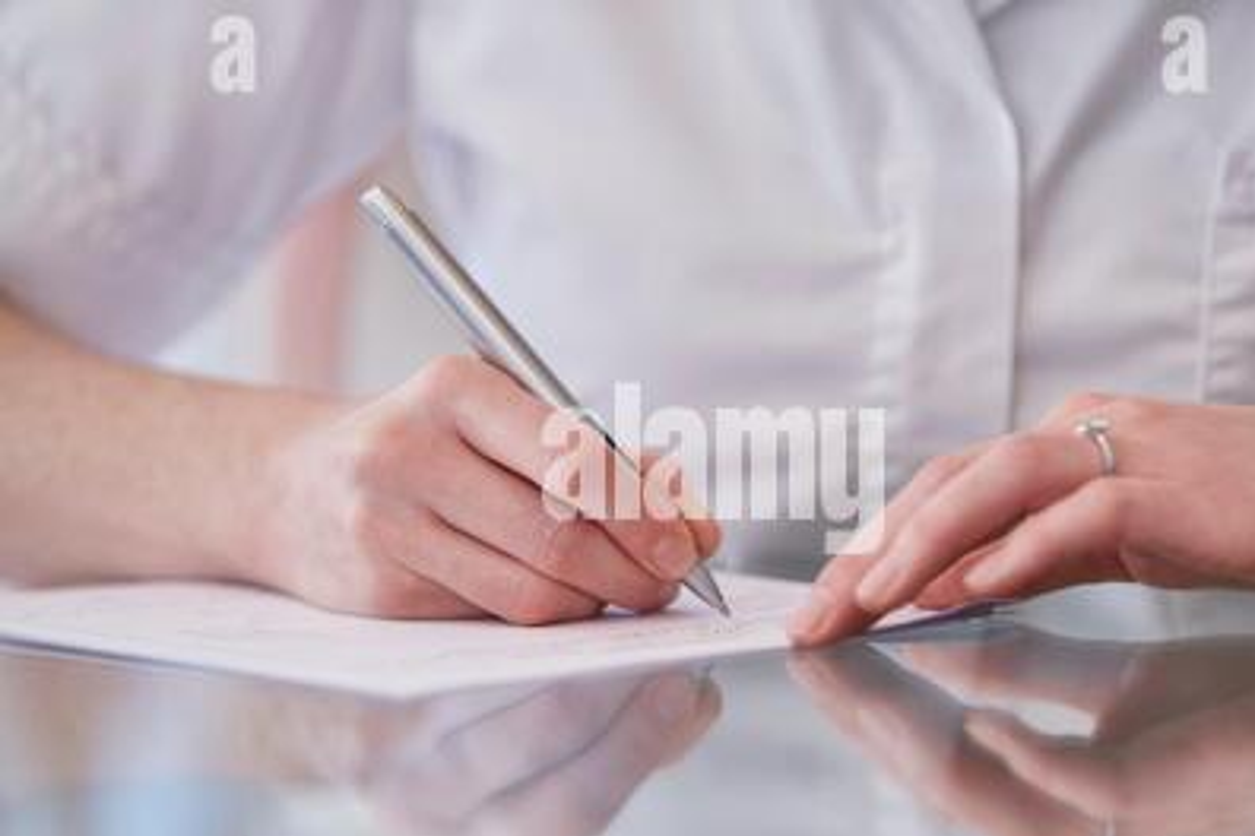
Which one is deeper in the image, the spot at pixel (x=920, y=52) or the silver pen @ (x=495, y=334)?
the spot at pixel (x=920, y=52)

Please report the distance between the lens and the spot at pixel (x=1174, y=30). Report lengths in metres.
0.894m, roughly.

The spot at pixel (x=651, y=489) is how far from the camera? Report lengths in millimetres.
Close to 728mm.

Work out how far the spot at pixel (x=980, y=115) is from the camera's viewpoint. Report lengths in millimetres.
867mm or so.

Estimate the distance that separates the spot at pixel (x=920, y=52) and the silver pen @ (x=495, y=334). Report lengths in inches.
Just about 8.4in.

